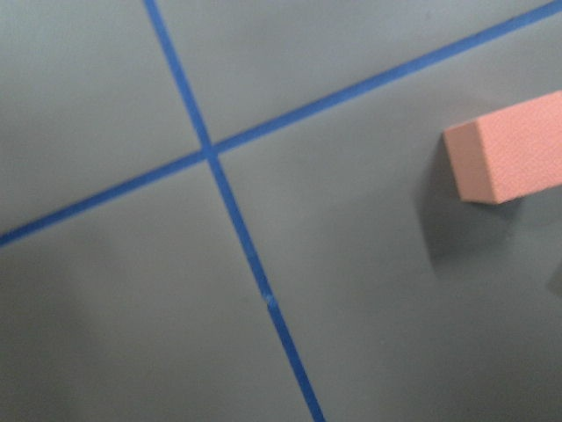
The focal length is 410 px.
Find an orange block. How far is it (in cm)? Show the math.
Location: (504, 153)
Edge pixels: (500, 110), (526, 195)
Apparent size = √((526 − 500)² + (195 − 110)²) = 89 px
True size ≈ 5.9 cm
Distance from the camera = focal length × true size / apparent size = 410 × 5.9 / 89 = 27.2 cm
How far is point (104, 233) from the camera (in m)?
0.349
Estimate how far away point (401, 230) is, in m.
0.339
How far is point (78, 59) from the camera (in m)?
0.338
